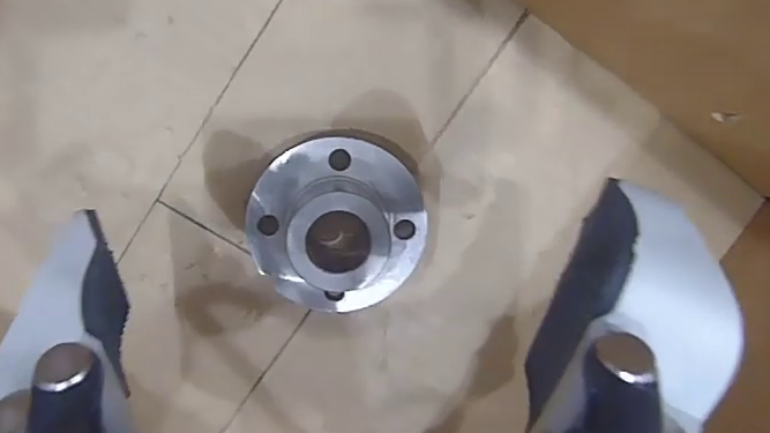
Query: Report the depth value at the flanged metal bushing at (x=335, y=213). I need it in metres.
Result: approx. 0.158 metres
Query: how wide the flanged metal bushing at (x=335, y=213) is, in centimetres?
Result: approx. 5.4 centimetres
